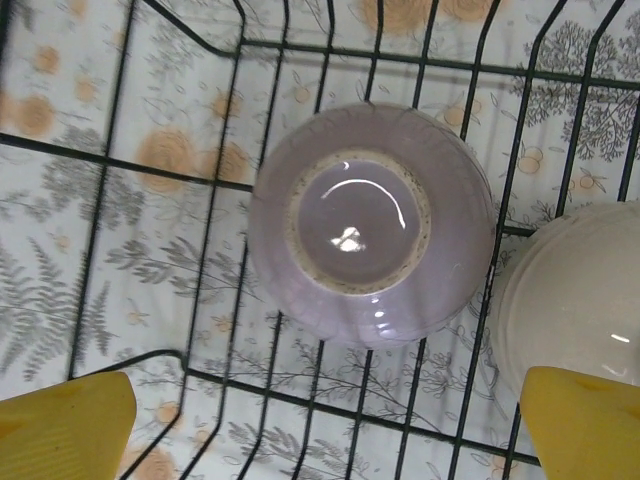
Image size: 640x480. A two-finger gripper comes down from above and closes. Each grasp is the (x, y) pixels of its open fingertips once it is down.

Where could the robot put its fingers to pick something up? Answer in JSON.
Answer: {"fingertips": [[61, 303], [109, 306]]}

